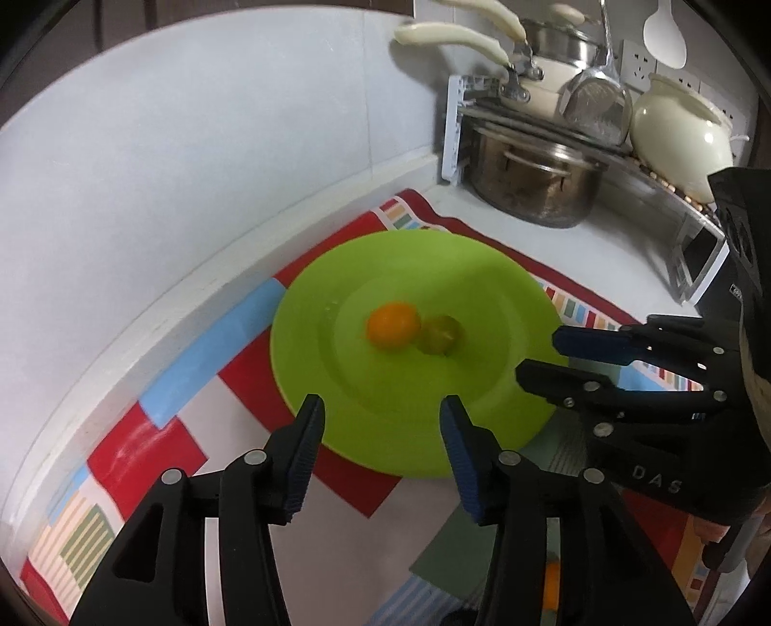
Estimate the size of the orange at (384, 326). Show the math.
Physical size ≈ 3.7 cm
Endpoints: (366, 326), (420, 326)
Apparent size = 420 - 366 = 54 px
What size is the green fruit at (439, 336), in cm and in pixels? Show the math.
Physical size ≈ 2.9 cm
Endpoints: (432, 354), (448, 315)
Apparent size = sqrt((448 - 432)^2 + (354 - 315)^2) = 42 px
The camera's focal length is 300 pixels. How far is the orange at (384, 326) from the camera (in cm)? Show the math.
Distance = focal length * physical size / apparent size = 300 * 3.7 / 54 = 20.6 cm
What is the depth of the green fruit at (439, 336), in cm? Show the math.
Distance = focal length * physical size / apparent size = 300 * 2.9 / 42 = 20.7 cm
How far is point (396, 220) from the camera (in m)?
0.304
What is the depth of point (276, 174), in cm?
20.9
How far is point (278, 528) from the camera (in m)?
0.138
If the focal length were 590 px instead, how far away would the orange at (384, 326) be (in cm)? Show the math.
Distance = focal length * physical size / apparent size = 590 * 3.7 / 54 = 40.4 cm
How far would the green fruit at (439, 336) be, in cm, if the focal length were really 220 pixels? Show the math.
Distance = focal length * physical size / apparent size = 220 * 2.9 / 42 = 15.2 cm
